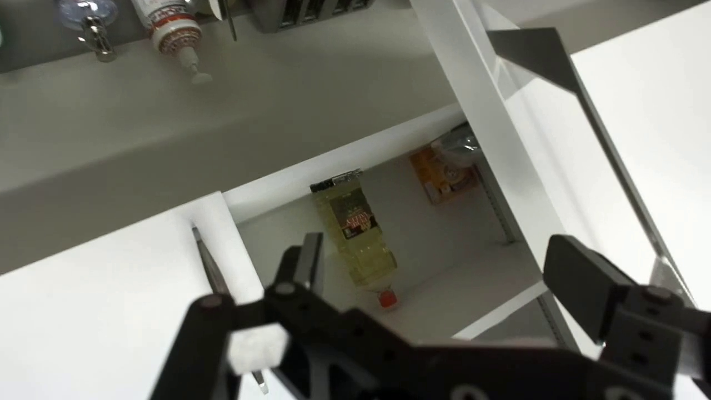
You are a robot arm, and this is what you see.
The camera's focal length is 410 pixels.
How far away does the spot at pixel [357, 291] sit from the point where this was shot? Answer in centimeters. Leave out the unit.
79.8
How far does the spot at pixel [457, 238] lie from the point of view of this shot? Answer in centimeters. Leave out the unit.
88.9
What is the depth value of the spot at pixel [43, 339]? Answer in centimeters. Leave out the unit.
36.6
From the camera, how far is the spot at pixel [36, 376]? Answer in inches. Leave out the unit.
14.2
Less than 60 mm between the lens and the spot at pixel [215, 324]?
No.
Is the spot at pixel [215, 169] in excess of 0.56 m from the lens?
Yes.
